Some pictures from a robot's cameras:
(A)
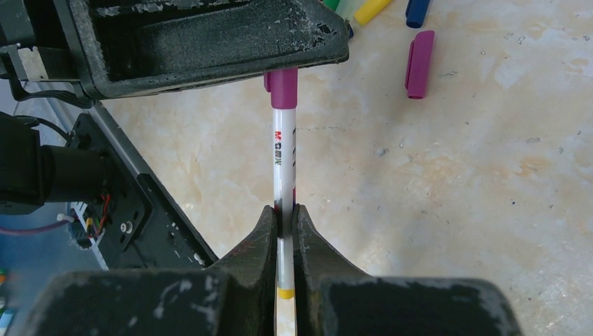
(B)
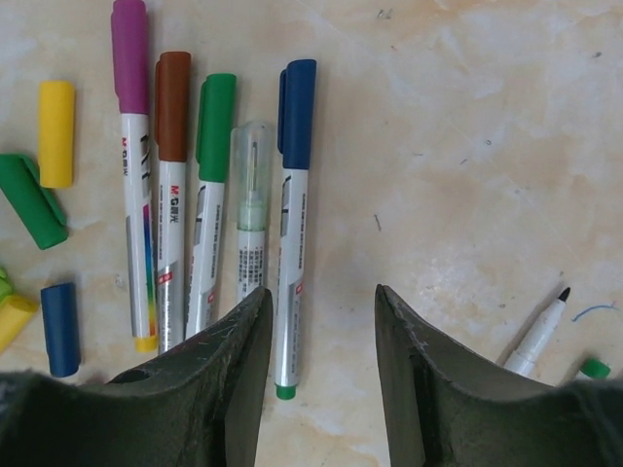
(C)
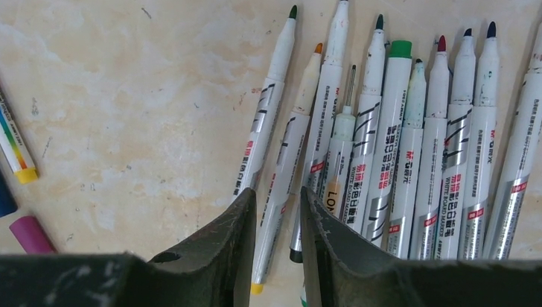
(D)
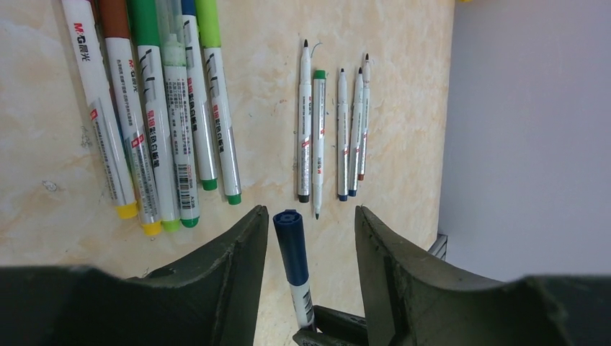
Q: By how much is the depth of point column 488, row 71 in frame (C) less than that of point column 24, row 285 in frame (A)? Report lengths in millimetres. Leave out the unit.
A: 335
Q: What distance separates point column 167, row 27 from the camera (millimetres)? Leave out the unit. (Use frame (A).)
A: 99
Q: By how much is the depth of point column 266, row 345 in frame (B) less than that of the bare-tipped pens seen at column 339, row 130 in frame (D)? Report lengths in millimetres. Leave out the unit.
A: 180
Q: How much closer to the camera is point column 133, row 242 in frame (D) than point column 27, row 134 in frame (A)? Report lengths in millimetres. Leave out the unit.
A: 117
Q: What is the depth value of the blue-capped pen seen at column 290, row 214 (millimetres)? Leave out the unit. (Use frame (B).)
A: 167
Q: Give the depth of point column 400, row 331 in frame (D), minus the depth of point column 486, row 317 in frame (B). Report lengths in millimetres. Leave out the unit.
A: -111
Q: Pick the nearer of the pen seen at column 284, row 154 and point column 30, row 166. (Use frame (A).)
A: pen seen at column 284, row 154
